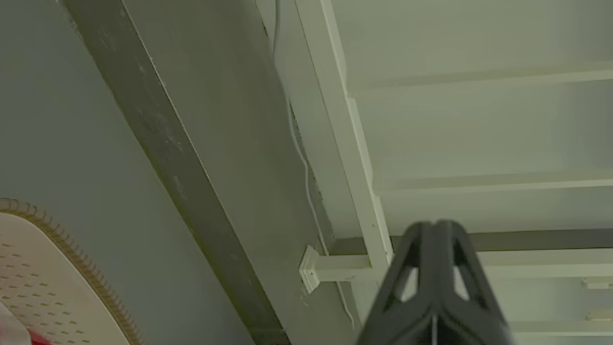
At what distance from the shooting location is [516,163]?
1030 millimetres

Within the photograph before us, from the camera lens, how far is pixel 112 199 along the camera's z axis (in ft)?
2.317

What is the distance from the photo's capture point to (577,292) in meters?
1.093

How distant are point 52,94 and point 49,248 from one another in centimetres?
24.8

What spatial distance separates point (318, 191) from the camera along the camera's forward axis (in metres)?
1.167

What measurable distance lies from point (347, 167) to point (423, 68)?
27.7 cm

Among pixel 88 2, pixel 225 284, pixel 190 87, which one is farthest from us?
pixel 225 284

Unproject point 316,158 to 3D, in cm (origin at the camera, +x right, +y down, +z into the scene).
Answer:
(2.7, -3.1, 114.7)

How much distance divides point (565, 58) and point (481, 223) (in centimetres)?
47.3

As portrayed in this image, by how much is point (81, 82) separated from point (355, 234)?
703mm

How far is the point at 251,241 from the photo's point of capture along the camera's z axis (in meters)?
0.873

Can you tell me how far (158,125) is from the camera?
2.439 feet

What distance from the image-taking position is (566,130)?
3.119 ft

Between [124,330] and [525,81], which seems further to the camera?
[525,81]

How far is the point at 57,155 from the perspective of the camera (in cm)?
63.8

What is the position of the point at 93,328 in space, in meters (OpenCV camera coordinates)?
(-0.201, 0.150, 0.518)

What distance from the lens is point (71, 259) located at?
465 mm

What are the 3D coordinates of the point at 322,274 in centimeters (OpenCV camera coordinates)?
(3.6, 21.7, 107.4)

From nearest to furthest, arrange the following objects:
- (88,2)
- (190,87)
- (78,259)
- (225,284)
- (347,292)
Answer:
(78,259) < (88,2) < (190,87) < (225,284) < (347,292)

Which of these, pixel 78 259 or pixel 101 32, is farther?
pixel 101 32

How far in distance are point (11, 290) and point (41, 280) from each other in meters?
0.040

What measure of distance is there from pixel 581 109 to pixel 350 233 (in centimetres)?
59.6
